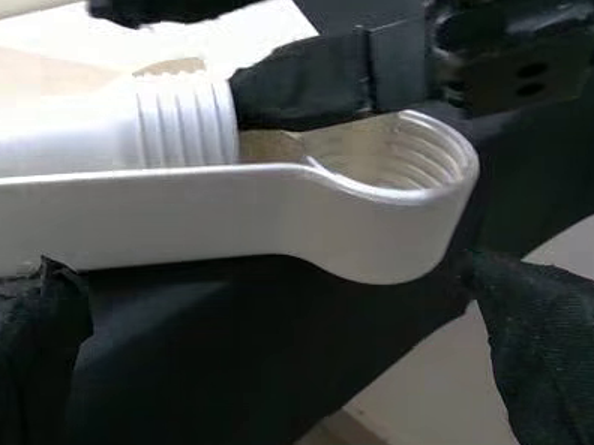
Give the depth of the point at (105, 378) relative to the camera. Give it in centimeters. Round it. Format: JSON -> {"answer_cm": 17}
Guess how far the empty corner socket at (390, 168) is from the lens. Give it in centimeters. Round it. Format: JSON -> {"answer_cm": 22}
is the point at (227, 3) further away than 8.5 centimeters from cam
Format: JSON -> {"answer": true}
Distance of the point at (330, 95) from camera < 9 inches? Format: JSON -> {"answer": true}
